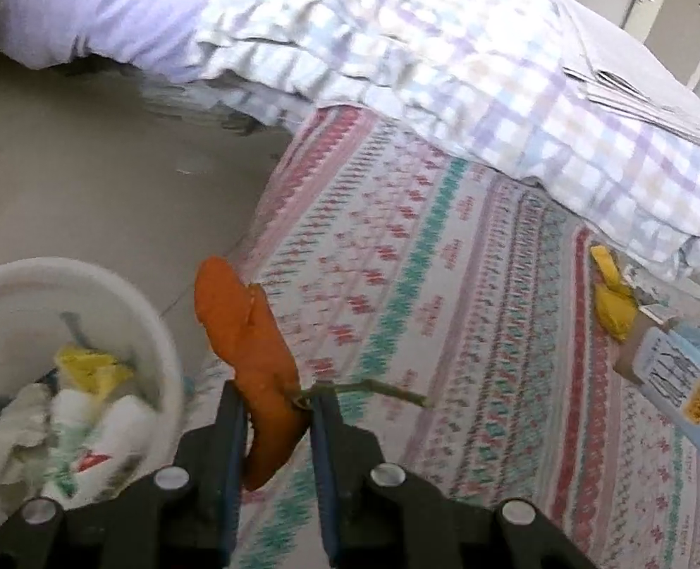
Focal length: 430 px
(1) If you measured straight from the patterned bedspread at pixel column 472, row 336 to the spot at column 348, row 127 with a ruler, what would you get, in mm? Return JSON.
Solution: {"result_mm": 242}
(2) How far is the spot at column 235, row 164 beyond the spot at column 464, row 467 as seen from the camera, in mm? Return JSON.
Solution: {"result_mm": 598}
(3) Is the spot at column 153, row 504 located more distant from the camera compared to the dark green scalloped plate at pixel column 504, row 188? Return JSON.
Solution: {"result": null}
